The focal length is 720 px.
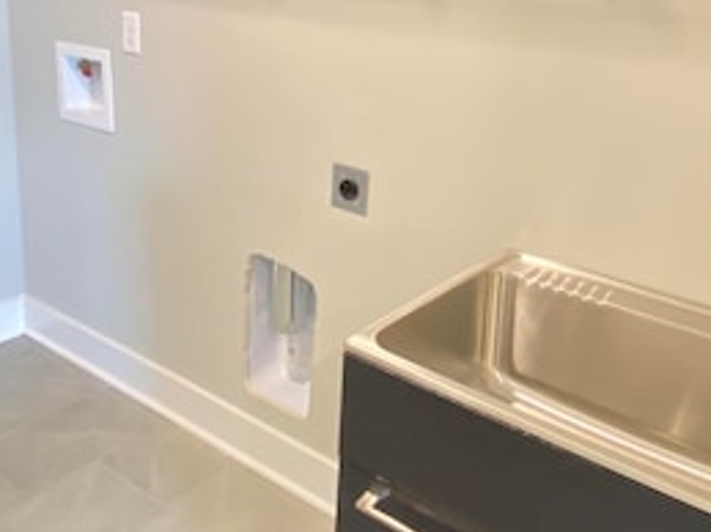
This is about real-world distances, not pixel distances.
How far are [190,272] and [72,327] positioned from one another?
769 mm

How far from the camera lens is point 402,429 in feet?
3.87

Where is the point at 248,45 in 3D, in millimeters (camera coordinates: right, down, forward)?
(-285, -609, 1925)

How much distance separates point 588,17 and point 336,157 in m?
0.75

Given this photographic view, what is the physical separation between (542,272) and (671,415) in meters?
0.37

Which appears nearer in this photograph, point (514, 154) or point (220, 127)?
point (514, 154)

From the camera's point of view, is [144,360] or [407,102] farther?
[144,360]

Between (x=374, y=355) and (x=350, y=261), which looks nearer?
(x=374, y=355)

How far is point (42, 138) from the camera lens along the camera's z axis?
2.69 metres

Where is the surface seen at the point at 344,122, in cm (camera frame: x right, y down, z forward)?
(-2, -37, 180)

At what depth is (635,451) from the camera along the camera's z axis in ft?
3.36

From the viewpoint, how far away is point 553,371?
1489mm

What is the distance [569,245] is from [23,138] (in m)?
2.13

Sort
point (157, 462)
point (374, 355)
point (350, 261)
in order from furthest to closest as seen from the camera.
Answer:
point (157, 462)
point (350, 261)
point (374, 355)

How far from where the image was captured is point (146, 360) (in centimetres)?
265

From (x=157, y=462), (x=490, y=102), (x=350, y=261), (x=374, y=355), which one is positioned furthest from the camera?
(x=157, y=462)

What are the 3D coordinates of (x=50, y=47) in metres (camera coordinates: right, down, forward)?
(-1.04, -0.77, 2.50)

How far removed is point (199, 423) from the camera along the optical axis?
2544 millimetres

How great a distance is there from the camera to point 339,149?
1.84 m

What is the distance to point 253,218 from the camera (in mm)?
2116

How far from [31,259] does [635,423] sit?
2.38 metres

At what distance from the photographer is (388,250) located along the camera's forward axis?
1848mm

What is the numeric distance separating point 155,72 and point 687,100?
61.4 inches
